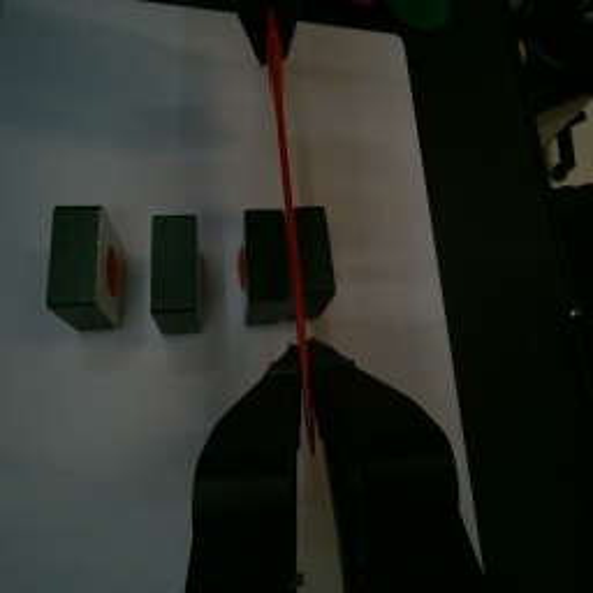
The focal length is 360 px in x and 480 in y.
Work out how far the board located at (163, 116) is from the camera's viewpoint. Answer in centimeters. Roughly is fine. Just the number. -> 19
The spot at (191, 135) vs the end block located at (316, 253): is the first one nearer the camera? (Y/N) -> N
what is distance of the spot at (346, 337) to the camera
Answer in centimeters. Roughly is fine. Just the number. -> 19
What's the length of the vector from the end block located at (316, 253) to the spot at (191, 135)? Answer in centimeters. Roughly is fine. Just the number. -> 9
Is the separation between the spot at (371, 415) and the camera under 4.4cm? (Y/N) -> N
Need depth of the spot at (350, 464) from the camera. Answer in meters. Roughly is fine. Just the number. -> 0.08
